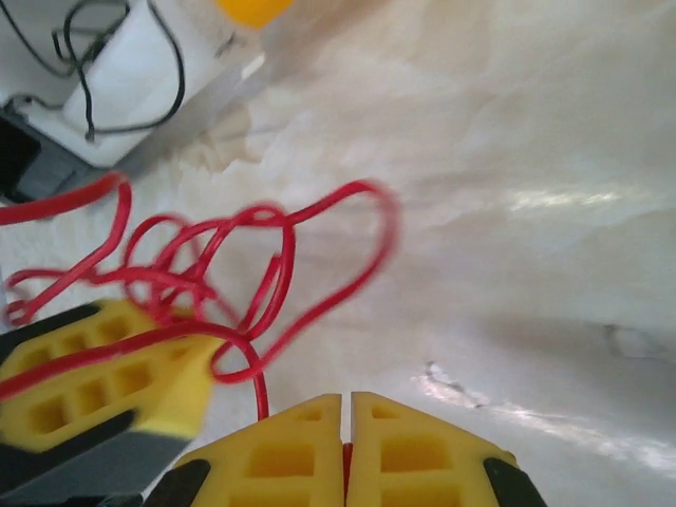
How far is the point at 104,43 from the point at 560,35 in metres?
0.142

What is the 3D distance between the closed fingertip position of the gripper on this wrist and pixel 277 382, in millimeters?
94

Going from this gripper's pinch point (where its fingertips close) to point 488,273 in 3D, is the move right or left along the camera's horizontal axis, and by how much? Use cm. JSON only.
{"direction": "right", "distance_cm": 4.0}

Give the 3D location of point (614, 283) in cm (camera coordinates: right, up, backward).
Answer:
(6.3, -0.6, -9.3)

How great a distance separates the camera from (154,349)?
135 mm

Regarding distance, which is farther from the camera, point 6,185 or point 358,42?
point 6,185

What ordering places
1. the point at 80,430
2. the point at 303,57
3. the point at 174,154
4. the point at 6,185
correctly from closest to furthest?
the point at 80,430 < the point at 303,57 < the point at 174,154 < the point at 6,185

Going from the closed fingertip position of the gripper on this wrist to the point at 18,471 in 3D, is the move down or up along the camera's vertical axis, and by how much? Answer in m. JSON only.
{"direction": "down", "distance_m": 0.021}

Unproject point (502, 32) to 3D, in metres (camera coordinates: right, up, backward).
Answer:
(0.040, 0.055, -0.101)

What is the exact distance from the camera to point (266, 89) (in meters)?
0.158

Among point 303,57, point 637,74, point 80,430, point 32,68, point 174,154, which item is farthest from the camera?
point 174,154

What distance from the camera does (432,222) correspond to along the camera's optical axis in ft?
0.397

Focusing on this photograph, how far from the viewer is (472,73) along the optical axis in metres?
0.107

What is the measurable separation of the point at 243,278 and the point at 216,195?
0.132 ft

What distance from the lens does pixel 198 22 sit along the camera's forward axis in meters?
0.116

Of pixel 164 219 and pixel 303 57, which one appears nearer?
pixel 303 57

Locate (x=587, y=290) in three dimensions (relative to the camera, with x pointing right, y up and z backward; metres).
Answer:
(0.059, -0.008, -0.097)

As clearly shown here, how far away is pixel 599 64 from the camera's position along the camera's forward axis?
89 mm

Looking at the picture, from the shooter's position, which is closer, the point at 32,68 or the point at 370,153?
the point at 370,153

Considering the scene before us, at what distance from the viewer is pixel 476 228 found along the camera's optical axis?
0.113m

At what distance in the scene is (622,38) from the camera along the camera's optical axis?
0.282ft

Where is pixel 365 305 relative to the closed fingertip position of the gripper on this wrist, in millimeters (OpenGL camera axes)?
(9, 19, -49)

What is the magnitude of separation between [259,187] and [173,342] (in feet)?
0.226

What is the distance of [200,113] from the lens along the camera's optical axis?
0.189m

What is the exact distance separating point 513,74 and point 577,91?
0.61 inches

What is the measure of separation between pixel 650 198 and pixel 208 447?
0.099 m
